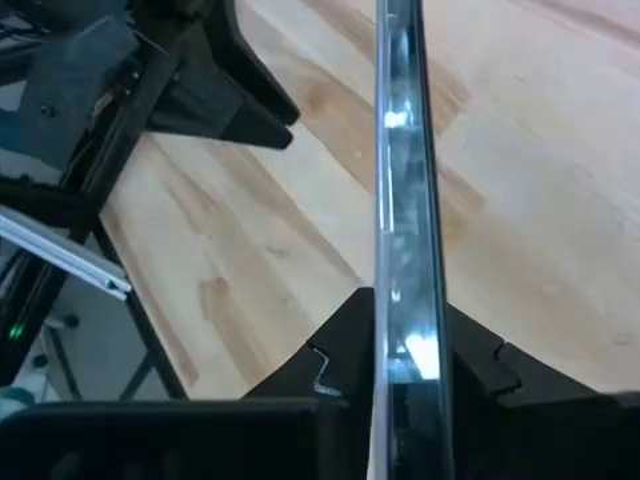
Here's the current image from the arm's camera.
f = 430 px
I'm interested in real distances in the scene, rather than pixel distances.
the spot at (188, 190) to the spot at (556, 400) straight line:
15 inches
camera depth of the spot at (490, 134):
9 inches
front-most of the spot at (476, 216), the spot at (188, 190):
The spot at (476, 216)
the spot at (556, 400) z-depth:
2 inches
measured distance the spot at (80, 382) to the spot at (476, 216):
94 inches
depth order the spot at (268, 98) vs the spot at (80, 382) - farther:
The spot at (80, 382)
